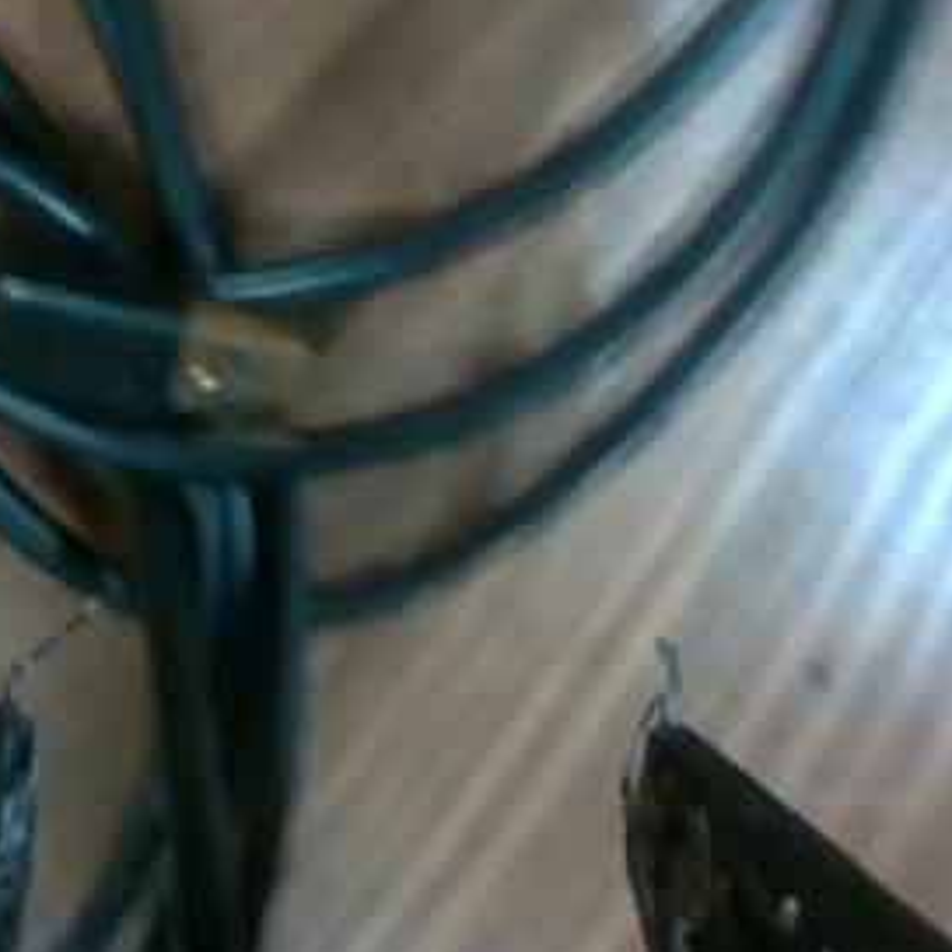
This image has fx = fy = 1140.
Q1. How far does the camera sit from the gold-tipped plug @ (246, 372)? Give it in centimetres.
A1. 11.4 centimetres.

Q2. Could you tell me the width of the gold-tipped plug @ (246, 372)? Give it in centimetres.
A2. 1.3 centimetres.

